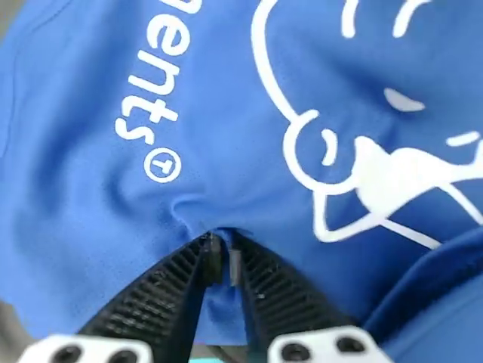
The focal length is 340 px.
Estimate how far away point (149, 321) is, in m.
0.086
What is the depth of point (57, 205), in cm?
14.8
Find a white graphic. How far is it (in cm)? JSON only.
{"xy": [168, 165], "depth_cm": 14.3}
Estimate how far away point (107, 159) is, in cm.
14.5
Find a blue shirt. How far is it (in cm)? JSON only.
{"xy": [312, 126], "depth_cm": 13.3}
